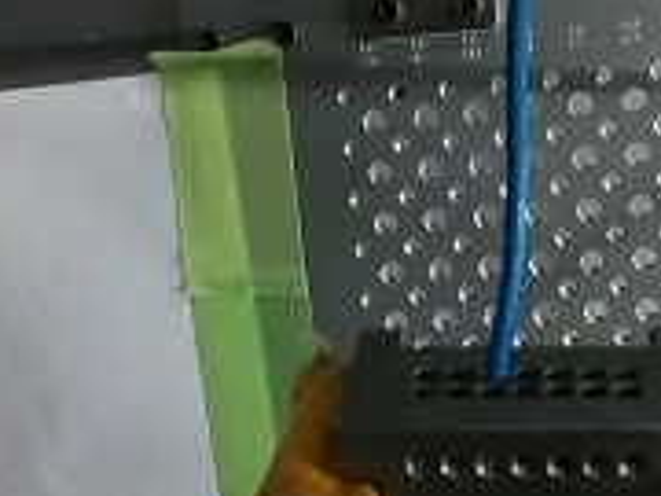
distance camera the surface at (427,317)
17.2 inches
What's the depth to the surface at (490,214)?
16.7 inches
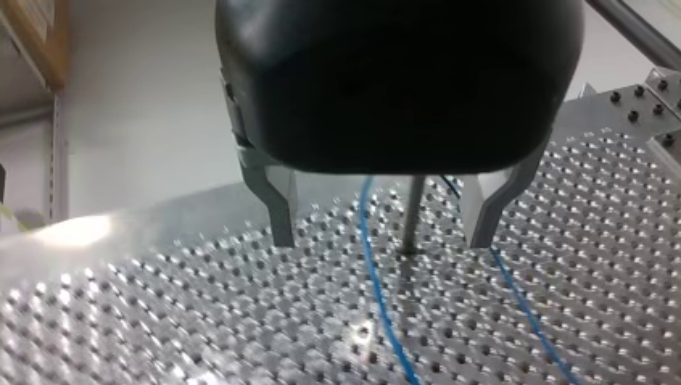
distance camera the thin post at (412,211)
14.3 inches
What's the depth to the surface at (174,300)?
14.9 inches
